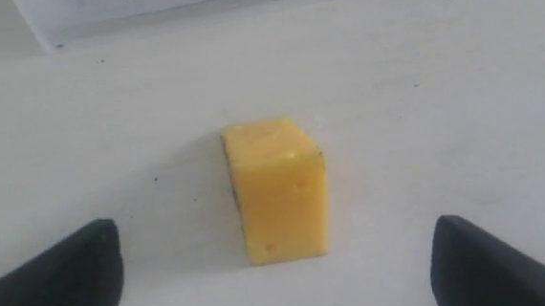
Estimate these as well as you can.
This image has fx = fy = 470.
If the end effector travels 7.7 centimeters straight along where it's pointed, does it stop short of the yellow sponge near (274,187)? (Y/N) N
